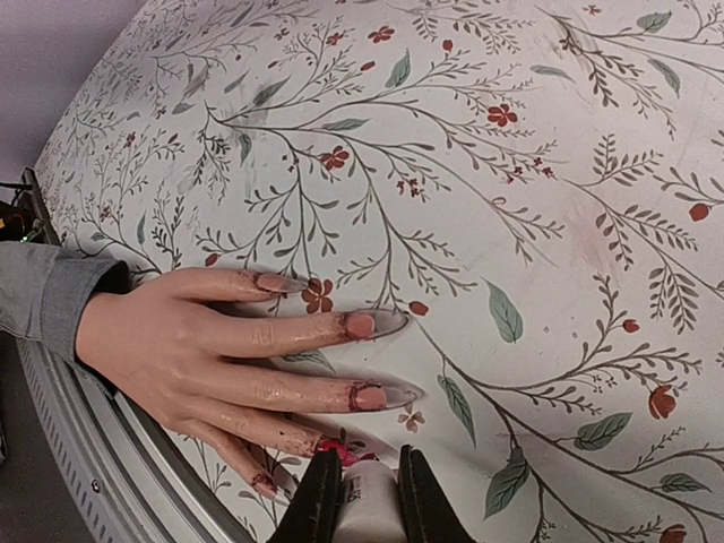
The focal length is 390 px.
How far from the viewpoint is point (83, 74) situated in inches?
19.08

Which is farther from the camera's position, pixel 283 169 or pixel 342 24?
pixel 342 24

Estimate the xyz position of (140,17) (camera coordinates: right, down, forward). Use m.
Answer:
(-0.361, -0.408, 0.460)

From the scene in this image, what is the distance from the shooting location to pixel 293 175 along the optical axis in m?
0.205

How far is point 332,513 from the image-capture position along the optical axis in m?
0.065

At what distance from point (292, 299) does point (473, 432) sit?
0.102m

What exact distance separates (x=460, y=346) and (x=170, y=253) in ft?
0.622

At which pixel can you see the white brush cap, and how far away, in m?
[368,505], 0.067 m

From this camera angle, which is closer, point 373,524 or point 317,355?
point 373,524

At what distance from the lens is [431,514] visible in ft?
0.202

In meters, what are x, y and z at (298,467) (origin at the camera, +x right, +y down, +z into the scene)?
(-0.030, 0.089, 0.157)

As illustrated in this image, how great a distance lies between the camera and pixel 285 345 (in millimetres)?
154

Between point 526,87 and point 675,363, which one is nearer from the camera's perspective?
point 675,363

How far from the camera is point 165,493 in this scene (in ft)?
0.593

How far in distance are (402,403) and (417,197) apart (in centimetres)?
9.0

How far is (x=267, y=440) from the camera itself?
0.149 metres

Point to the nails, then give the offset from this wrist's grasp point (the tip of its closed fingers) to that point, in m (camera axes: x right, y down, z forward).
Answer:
(382, 396), offset (0.006, -0.004, 0.048)

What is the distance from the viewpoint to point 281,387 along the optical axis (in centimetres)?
14.9

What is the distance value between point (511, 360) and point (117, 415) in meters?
0.248
